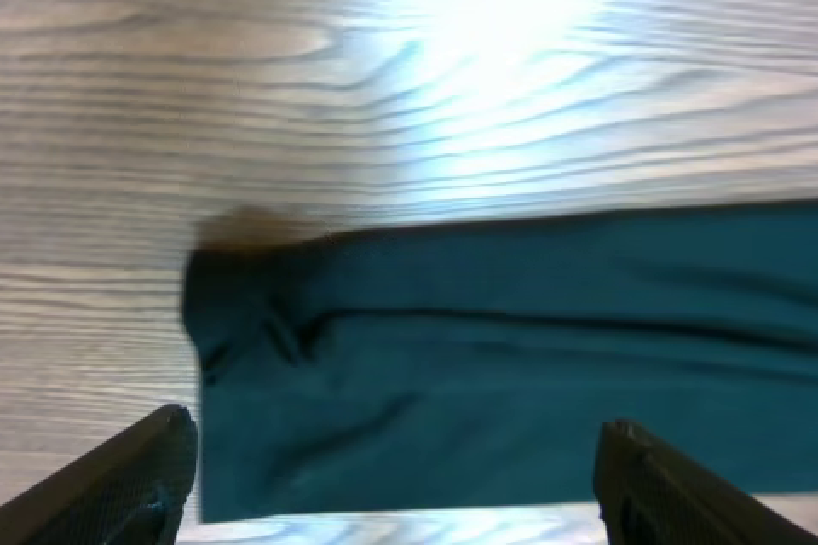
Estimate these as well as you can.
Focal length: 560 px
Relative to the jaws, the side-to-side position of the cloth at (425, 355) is 0.014 m right.
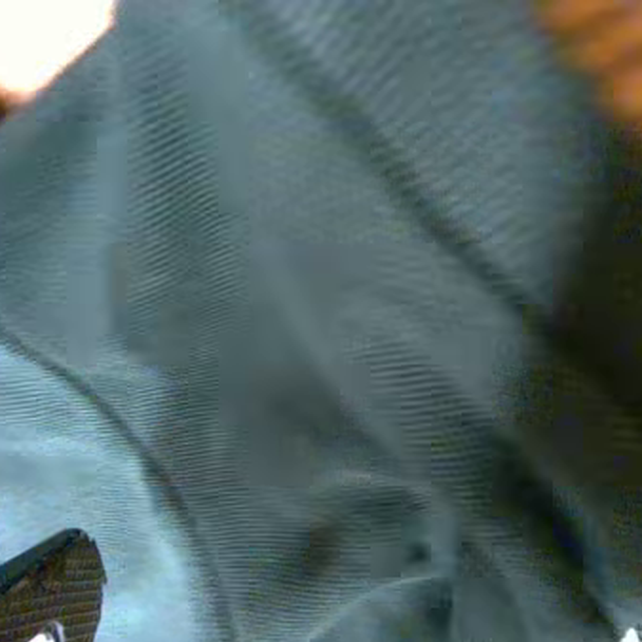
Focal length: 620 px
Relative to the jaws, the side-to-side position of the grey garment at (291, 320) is 0.011 m left.
